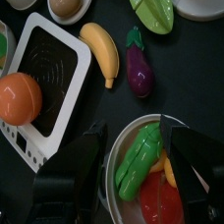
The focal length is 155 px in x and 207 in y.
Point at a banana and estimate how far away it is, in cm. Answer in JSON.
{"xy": [98, 50], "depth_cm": 23.9}
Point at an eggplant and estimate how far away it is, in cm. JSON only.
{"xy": [138, 72], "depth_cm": 20.5}
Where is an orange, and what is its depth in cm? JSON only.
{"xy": [18, 97], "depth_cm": 21.3}
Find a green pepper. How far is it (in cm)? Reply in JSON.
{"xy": [152, 3], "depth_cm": 21.0}
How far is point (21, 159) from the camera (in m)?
0.30
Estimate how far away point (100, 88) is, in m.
0.26
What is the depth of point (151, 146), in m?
0.19
